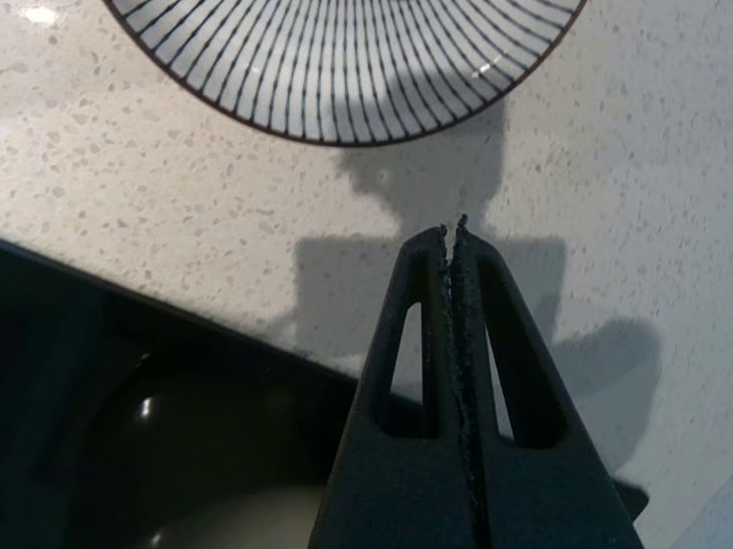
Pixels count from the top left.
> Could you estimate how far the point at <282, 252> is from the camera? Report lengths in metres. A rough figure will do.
I'd say 0.28 metres.
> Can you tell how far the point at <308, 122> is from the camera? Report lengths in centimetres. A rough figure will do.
Close to 23 centimetres.
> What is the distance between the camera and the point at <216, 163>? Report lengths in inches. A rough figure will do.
10 inches, roughly.
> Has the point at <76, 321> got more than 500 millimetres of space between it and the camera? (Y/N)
N
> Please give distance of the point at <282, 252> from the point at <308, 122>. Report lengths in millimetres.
The distance is about 66 millimetres.
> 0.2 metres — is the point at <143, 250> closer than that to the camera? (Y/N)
N
